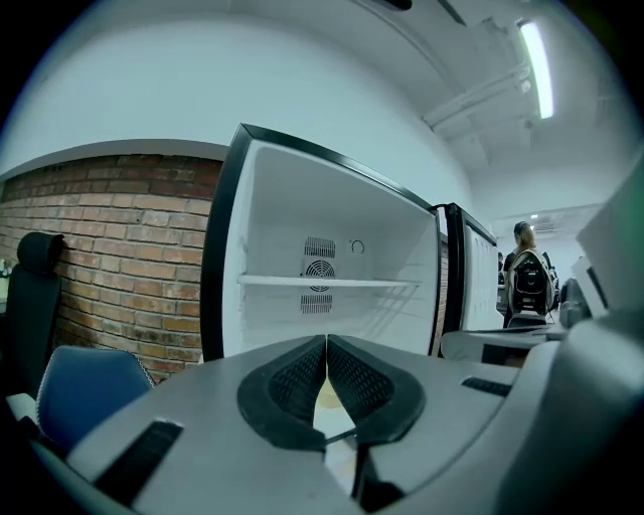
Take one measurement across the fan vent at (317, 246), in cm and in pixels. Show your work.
True size ≈ 8.3 cm
Edges: (305, 245), (334, 248)
Size in the image = sqrt((334 - 305)^2 + (248 - 245)^2) = 29 px
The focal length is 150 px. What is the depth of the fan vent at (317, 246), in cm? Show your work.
Depth = focal length * true size / size in the image = 150 * 8.3 / 29 = 42.9 cm
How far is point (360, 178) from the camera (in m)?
0.208
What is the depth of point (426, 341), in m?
0.287
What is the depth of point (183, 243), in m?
0.420
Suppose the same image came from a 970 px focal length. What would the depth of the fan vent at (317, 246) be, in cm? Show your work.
Depth = focal length * true size / size in the image = 970 * 8.3 / 29 = 277.6 cm
